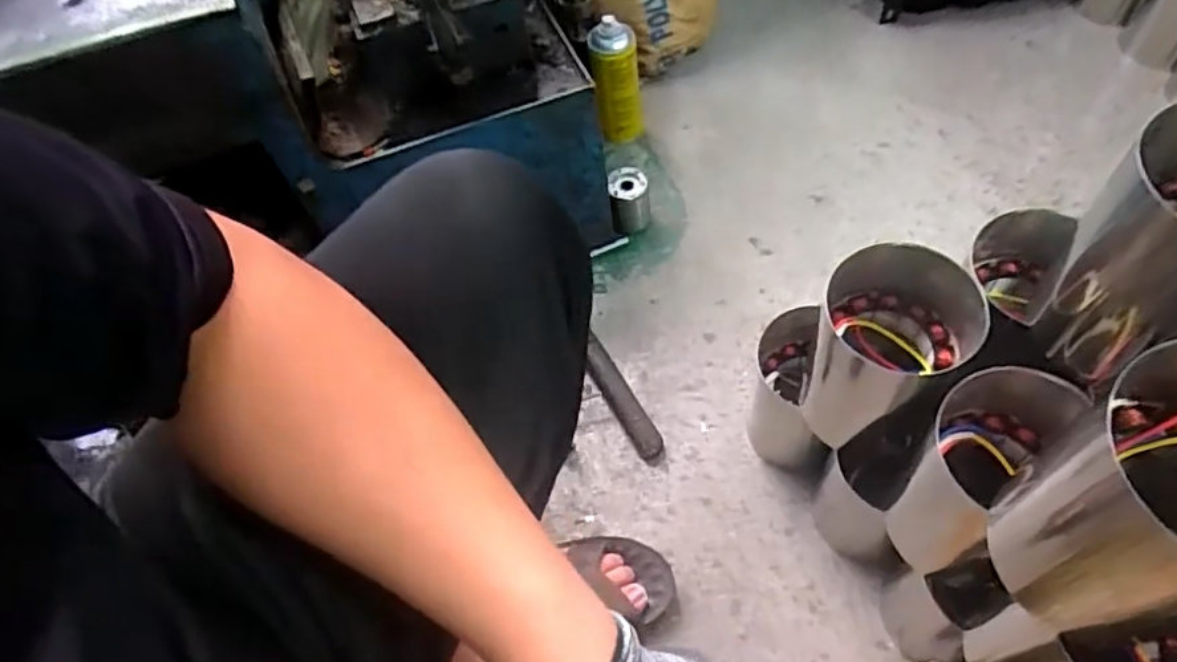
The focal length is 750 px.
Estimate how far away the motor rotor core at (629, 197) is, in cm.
99.9
